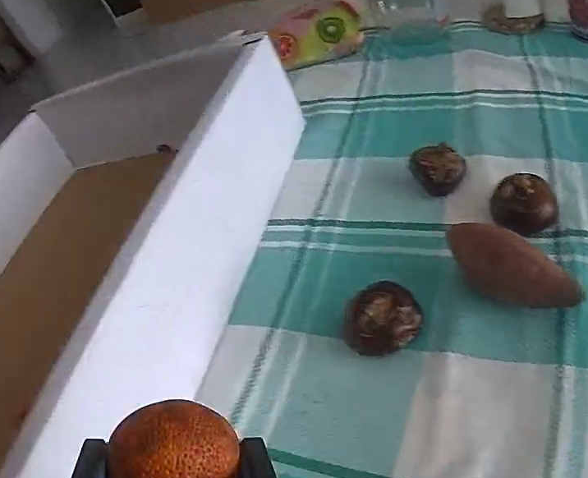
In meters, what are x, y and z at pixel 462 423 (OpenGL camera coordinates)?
(0.090, -0.089, -0.238)

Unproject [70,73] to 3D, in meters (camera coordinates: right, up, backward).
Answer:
(-1.415, 1.160, -3.031)

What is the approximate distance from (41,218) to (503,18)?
1.879 feet

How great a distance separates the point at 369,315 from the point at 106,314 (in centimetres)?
14.1

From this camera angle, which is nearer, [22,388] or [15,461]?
[15,461]

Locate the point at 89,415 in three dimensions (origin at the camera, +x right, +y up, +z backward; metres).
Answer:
(-0.096, -0.083, -0.215)

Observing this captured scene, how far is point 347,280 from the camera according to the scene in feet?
1.086

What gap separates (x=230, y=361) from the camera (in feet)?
1.023

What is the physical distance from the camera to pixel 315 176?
0.419 m

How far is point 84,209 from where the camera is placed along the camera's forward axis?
0.499m

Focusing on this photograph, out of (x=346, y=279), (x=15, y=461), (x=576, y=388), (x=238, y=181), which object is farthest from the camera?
(x=238, y=181)

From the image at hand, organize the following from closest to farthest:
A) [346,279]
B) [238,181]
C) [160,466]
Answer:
[160,466], [346,279], [238,181]

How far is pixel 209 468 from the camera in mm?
100

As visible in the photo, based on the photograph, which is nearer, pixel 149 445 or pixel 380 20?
pixel 149 445

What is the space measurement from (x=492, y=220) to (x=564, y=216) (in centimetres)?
5.3

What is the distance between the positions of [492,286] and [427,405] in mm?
72

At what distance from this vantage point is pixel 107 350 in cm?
22.9

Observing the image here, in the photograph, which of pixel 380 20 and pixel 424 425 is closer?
pixel 424 425

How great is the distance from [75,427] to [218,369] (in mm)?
117

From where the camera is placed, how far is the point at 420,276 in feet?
1.031

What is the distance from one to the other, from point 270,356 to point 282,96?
23.5cm

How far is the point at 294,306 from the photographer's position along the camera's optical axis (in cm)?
32.8

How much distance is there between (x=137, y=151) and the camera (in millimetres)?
532
